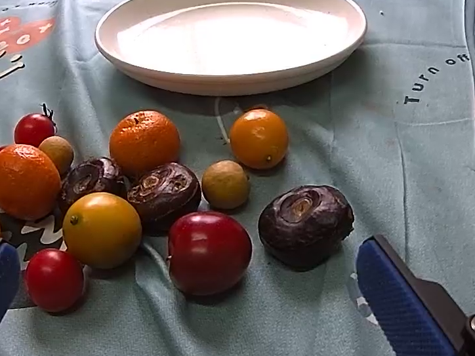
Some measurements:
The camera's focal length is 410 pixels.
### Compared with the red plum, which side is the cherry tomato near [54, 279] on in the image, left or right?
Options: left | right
left

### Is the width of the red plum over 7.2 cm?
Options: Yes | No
No

